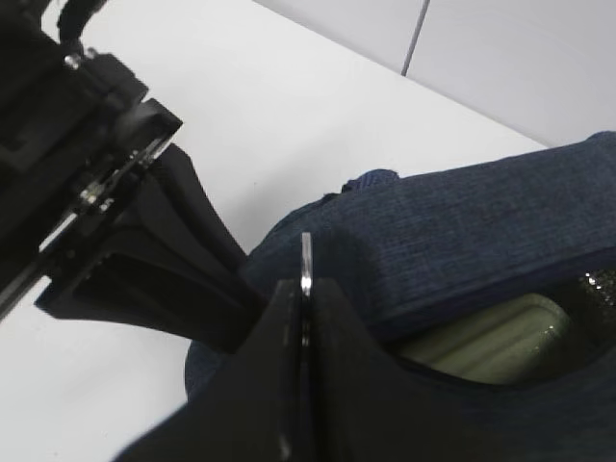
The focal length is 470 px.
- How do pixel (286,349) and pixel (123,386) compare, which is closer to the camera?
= pixel (286,349)
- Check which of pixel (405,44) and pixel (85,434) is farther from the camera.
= pixel (405,44)
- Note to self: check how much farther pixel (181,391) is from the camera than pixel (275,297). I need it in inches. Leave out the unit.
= 8.5
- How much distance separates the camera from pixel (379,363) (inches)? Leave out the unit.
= 3.2
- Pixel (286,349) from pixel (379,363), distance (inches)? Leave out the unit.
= 0.7
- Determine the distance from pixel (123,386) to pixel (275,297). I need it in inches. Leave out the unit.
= 10.4
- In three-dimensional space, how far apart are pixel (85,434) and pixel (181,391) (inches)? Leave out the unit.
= 2.4
